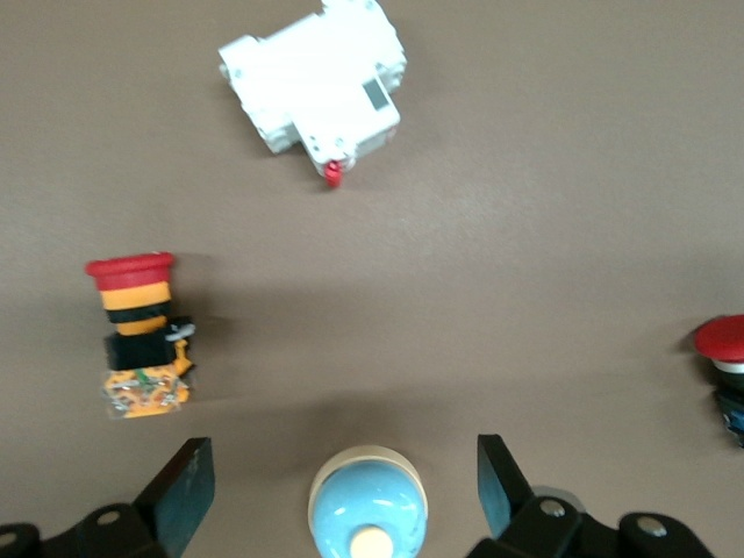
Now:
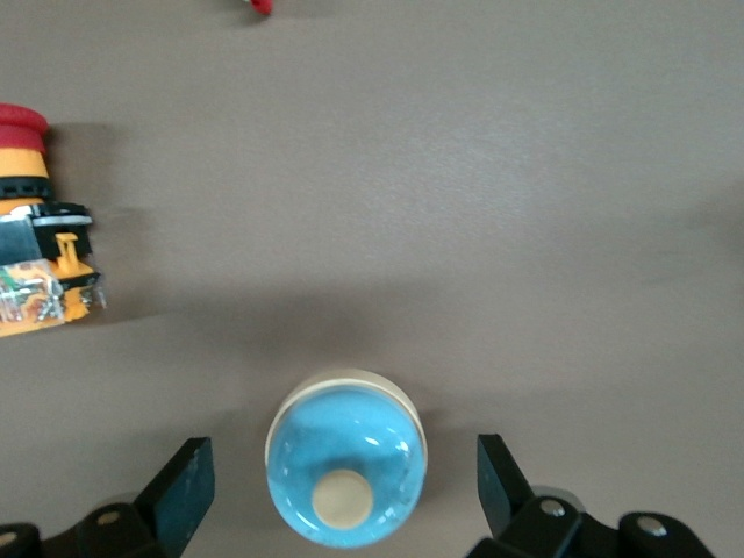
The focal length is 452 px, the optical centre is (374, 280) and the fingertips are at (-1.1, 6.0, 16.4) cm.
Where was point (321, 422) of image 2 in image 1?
[352, 488]
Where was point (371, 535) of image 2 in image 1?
out of view
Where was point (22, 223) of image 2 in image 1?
[157, 338]
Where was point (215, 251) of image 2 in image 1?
[280, 354]
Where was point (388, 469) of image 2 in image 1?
[401, 524]
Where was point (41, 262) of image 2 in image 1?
[168, 366]
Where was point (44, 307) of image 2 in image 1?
[166, 397]
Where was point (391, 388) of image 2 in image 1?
[403, 462]
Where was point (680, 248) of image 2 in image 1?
[620, 371]
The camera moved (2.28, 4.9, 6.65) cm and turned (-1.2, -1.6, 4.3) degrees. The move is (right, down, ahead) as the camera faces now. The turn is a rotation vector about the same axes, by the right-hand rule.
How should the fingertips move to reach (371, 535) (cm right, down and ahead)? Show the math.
In image 1: out of view, so can't triangulate
Depth by eye ≈ 15.5 cm
Right of the camera = (x - centre x) × depth / focal length = (371 - 374) × 15.5 / 452 = -0.1 cm
Down from the camera = (y - centre y) × depth / focal length = (535 - 280) × 15.5 / 452 = 8.7 cm
From the fingertips = (right, down, depth) - fingertips = (-0.1, 8.7, 15.5) - (-1.1, 6.0, 16.4) = (1.0, 2.7, -0.9) cm
Would closing now pinch that exact spot? no
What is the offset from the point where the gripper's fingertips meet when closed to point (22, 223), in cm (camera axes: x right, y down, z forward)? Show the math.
In image 1: (157, 338)
Lens distortion: small
Without the rotation = (157, 338) rotated by (1.2, 1.6, -4.3) degrees = (177, 343)
Shift in x = 177 - 22 = 155 px
Pixels from centre = 177 - 374 = -197 px
Depth = (focal length × move right - pixels from centre × move ahead) / shift = (452 × 2.28 - (-197) × 6.65) / 155 = (1030.56 - (-1310.05)) / 155 = 2340.61 / 155 = 15.1 cm
Right of the camera = (x - centre x) × depth / focal length = (22 - 374) × 15.1 / 452 = -11.8 cm
Down from the camera = (y - centre y) × depth / focal length = (223 - 280) × 15.1 / 452 = -1.9 cm
From the fingertips = (right, down, depth) - fingertips = (-11.8, -1.9, 15.1) - (-1.1, 6.0, 16.4) = (-10.7, -7.9, -1.3) cm
Would closing now pinch that exact spot? no
